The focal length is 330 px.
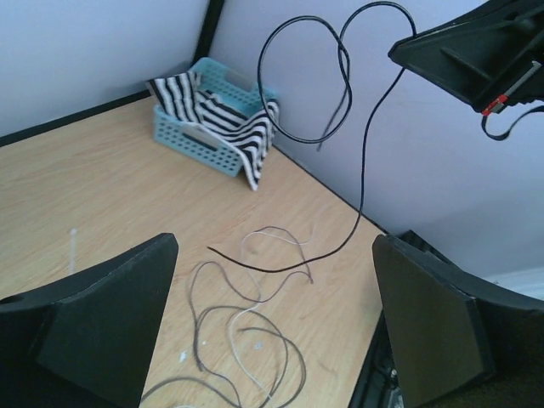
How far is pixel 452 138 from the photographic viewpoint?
71.6 centimetres

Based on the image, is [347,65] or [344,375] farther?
[347,65]

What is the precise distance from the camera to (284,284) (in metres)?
0.608

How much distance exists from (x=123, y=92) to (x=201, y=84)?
196 mm

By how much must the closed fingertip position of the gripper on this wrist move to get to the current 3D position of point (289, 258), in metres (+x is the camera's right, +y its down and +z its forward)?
(0.040, 0.088, 0.500)

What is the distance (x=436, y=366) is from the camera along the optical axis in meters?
0.090

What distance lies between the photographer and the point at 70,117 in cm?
66.1

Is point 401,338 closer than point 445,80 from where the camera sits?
Yes

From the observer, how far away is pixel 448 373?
0.274ft

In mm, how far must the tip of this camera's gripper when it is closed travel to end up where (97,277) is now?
72

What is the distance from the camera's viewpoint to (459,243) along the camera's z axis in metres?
0.829

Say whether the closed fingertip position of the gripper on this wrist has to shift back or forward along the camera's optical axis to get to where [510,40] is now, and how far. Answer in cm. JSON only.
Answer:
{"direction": "forward", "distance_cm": 9.7}

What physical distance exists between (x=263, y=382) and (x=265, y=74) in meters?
0.699

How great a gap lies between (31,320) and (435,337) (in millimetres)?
96

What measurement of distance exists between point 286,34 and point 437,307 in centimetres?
80.9

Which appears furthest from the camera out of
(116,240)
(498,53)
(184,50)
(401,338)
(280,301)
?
(184,50)

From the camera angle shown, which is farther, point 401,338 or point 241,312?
point 241,312

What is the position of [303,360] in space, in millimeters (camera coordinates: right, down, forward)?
(51, 251, 531)

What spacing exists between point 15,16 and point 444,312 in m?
0.645

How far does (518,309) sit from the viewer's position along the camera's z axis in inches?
2.40

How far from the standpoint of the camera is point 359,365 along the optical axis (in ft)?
1.856

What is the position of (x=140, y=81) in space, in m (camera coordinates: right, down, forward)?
(-0.314, -0.295, 0.789)

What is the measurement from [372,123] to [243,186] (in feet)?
1.121

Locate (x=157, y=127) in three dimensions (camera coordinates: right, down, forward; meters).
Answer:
(-0.230, -0.156, 0.666)

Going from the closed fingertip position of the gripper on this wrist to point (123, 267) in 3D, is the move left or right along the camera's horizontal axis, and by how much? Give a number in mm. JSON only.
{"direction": "left", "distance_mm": 39}

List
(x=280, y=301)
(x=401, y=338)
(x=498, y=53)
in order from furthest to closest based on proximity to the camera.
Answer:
1. (x=280, y=301)
2. (x=498, y=53)
3. (x=401, y=338)

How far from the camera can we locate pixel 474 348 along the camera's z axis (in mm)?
72
